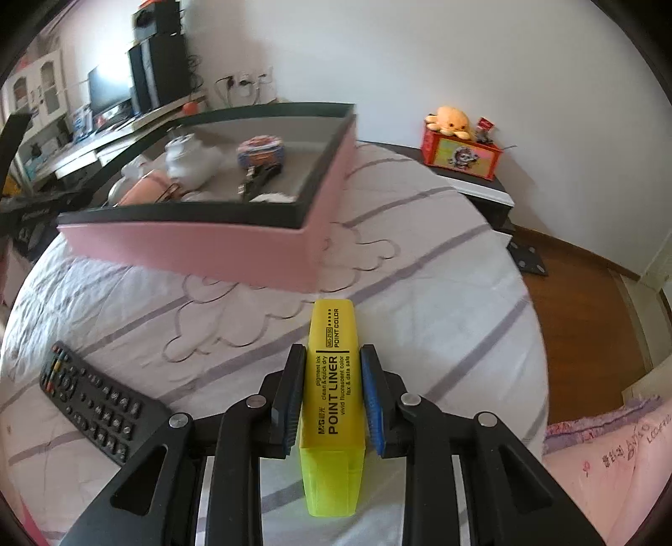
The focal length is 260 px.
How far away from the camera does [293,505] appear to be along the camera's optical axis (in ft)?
0.26

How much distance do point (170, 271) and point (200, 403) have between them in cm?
10.0

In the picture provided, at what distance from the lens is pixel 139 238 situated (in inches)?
5.45

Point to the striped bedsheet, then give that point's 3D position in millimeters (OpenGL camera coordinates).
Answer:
[441, 303], at (65, -9, -142)

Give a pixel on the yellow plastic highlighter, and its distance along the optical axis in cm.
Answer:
(332, 403), 8.9 cm

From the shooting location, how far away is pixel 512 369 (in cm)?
11.4

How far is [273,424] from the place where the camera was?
67 mm

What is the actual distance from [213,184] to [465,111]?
1.21 metres

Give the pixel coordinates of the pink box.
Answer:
(202, 246)

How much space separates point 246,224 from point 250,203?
0.01 meters

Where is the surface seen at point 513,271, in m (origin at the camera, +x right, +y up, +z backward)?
(0.139, 0.012, -0.162)

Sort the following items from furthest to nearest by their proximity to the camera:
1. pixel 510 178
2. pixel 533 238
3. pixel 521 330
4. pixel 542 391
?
pixel 533 238 → pixel 510 178 → pixel 521 330 → pixel 542 391

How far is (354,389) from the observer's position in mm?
94

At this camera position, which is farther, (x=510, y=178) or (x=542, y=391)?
(x=510, y=178)

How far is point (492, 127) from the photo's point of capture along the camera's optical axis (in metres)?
0.85

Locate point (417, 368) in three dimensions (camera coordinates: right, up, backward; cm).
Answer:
(4.3, -4.0, -11.8)

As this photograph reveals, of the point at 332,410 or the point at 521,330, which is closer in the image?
the point at 332,410

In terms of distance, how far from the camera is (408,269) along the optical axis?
0.16 metres

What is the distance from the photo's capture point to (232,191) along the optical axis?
0.21 meters

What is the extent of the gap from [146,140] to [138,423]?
0.35 meters
